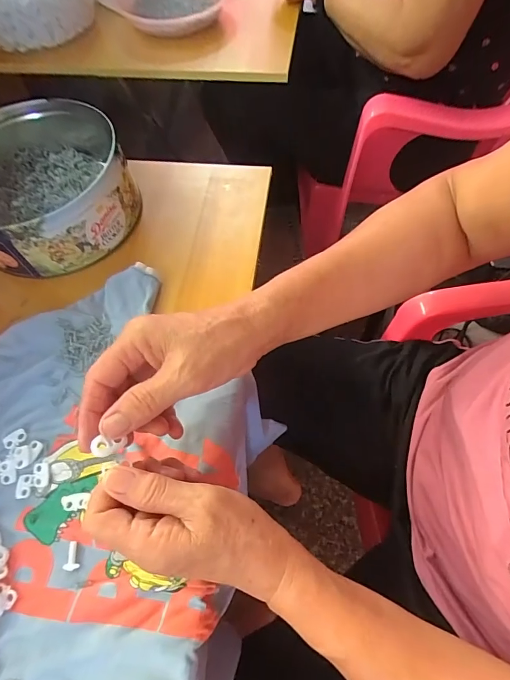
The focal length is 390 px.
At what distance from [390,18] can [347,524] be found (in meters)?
0.84

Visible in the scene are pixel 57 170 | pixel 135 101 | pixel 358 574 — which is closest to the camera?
pixel 358 574

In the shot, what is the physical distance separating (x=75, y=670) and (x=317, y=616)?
16.5 cm

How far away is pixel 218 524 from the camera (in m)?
0.22

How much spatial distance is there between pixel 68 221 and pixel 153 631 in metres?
0.35

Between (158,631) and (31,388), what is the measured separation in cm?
22.7

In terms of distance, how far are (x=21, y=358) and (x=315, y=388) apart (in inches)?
12.17

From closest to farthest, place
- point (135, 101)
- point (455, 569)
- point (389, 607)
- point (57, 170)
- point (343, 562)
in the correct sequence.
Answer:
point (389, 607) < point (455, 569) < point (57, 170) < point (343, 562) < point (135, 101)

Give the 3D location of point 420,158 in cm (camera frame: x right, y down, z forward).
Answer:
(29.3, -31.8, 71.3)

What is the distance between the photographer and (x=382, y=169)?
71.1 centimetres

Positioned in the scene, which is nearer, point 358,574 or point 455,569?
point 455,569

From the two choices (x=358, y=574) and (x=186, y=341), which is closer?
(x=186, y=341)

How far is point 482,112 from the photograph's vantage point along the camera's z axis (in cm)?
60.6

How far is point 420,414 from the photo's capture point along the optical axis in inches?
16.01

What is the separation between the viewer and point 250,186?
0.49 meters

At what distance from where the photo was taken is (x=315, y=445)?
1.537 ft

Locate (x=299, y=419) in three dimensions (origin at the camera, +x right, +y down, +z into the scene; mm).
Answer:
(54, 98, 467)

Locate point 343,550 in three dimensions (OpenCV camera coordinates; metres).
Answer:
(0.172, 0.413, 0.736)

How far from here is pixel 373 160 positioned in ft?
2.23

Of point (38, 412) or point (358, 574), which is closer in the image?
point (38, 412)

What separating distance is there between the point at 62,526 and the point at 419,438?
0.33m

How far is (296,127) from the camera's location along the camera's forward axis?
2.679ft

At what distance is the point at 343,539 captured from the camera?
2.440ft
